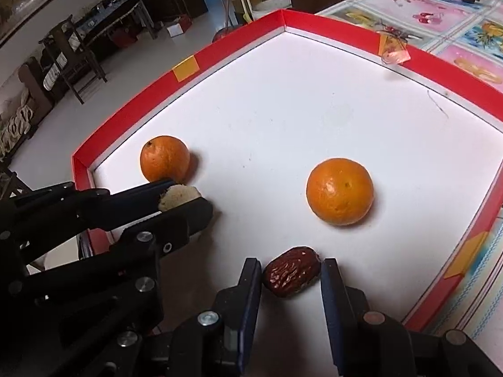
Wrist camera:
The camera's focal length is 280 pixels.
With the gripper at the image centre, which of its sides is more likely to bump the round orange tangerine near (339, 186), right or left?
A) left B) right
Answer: B)
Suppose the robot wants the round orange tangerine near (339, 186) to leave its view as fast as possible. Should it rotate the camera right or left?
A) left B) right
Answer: A)
